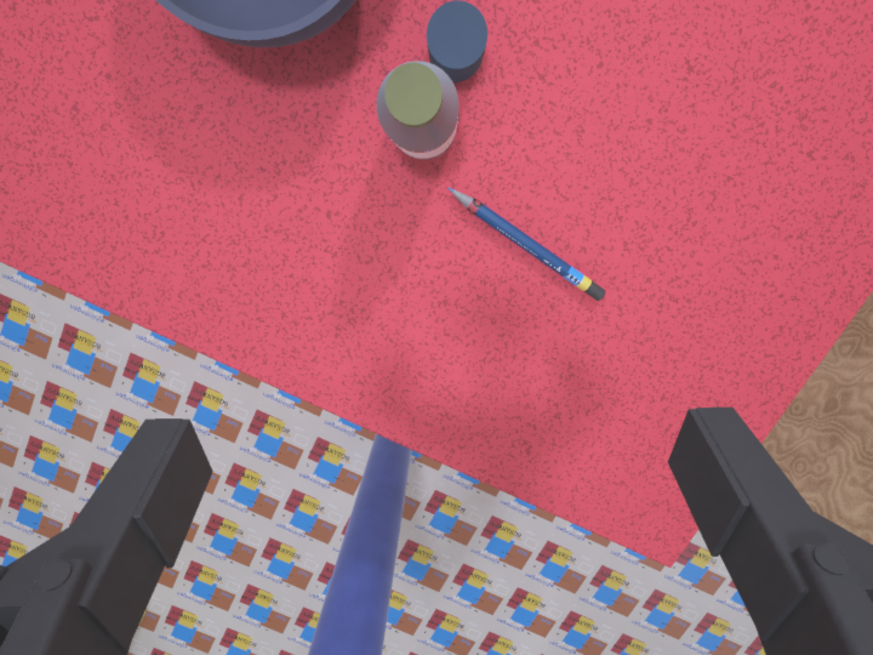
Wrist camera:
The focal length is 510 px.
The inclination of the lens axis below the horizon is 75°.
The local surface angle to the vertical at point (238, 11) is 44°.
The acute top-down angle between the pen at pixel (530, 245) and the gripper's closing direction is 35°.
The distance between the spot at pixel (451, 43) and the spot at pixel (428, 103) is 94 millimetres.
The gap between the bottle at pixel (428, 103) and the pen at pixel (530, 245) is 24 millimetres.
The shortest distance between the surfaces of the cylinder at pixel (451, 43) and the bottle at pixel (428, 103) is 10 millimetres.
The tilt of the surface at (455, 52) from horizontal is 0°.
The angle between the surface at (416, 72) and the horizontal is 0°.
